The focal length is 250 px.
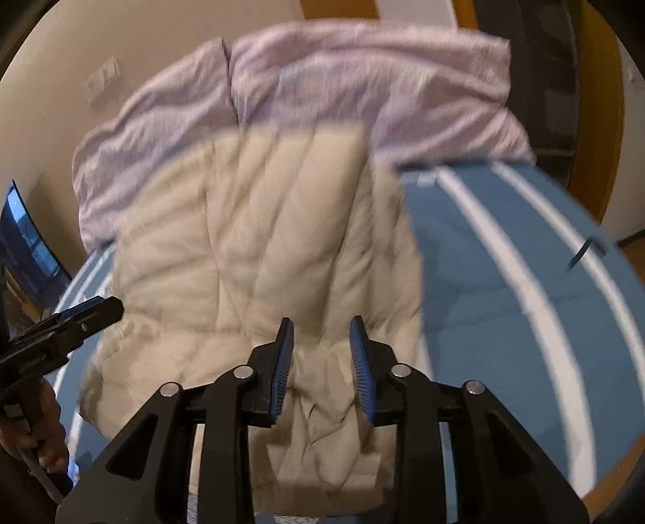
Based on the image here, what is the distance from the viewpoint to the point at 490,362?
0.14m

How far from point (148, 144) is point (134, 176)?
92 mm

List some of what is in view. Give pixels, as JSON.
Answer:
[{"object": "dark screen", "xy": [28, 238]}, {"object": "beige wall", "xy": [121, 40]}]

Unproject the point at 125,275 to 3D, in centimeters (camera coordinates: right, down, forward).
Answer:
(-18.7, 1.2, 18.2)

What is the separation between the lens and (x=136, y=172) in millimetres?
468

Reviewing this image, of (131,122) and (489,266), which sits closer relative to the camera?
(489,266)

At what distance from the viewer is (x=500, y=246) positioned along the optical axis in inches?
8.23

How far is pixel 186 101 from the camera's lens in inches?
15.37

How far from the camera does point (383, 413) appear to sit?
0.203 feet

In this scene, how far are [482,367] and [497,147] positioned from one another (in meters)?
0.44

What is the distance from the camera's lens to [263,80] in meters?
0.39

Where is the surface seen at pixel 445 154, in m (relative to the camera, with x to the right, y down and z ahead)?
(0.214, -0.189, 0.366)

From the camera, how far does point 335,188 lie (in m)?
0.14

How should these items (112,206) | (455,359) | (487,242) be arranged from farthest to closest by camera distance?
(112,206) > (487,242) > (455,359)

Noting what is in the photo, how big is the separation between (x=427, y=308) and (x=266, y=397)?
0.15 meters

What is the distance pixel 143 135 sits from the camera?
1.397ft

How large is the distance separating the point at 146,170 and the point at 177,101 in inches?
7.37

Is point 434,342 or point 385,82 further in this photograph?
point 385,82
